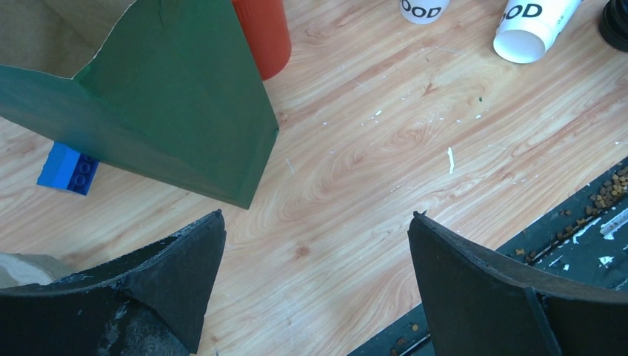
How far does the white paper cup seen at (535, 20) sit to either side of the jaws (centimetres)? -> Right 24.9 centimetres.
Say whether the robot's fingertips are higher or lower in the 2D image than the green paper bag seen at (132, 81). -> Lower.
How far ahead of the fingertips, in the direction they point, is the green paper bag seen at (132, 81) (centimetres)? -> 5.2 centimetres.
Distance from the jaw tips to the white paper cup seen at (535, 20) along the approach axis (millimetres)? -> 295 millimetres.
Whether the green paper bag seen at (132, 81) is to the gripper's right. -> No.
